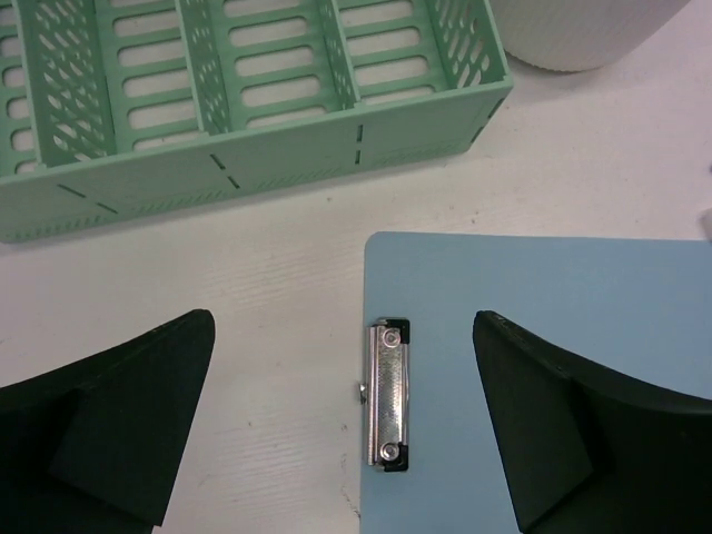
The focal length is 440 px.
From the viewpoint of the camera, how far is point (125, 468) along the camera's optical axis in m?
0.095

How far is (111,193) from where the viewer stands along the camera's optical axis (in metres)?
0.246

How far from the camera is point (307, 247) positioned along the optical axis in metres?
0.298

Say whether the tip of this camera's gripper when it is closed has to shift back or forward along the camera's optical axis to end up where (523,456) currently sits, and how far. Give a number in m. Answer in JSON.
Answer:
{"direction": "back", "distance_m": 0.043}

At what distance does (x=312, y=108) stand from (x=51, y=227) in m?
0.189

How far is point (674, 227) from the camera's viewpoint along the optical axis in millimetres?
309

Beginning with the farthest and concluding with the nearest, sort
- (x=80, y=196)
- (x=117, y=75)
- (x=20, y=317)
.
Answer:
(x=117, y=75)
(x=20, y=317)
(x=80, y=196)

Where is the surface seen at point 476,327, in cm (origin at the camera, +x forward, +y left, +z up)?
(14.9, -4.0, -1.9)

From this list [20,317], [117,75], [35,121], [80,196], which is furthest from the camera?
[117,75]

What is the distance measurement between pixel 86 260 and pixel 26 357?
7.3 centimetres

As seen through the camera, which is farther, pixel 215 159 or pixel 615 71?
pixel 615 71

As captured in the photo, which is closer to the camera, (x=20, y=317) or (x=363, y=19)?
(x=20, y=317)

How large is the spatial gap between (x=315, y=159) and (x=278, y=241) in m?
0.065

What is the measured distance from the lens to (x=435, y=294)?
297 millimetres

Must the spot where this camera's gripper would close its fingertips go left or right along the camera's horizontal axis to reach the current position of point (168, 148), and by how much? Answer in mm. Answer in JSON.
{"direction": "left", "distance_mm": 87}

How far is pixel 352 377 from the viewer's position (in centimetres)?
28.8

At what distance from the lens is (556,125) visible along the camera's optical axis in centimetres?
31.5

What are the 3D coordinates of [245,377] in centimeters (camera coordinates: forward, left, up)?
(28.6, 7.5, -6.9)

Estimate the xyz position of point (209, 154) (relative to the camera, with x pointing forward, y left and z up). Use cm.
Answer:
(22.5, 7.8, 6.2)

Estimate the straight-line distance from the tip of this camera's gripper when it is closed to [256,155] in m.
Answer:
0.131

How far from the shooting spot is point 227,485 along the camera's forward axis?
0.908 ft

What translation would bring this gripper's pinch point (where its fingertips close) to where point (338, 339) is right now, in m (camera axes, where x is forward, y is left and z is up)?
(0.141, 0.008, -0.029)

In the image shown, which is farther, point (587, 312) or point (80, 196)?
point (587, 312)

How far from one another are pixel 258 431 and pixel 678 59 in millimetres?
407

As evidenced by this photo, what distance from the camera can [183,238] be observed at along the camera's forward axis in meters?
0.296

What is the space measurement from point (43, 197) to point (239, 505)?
0.216m

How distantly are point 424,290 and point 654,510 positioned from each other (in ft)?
0.769
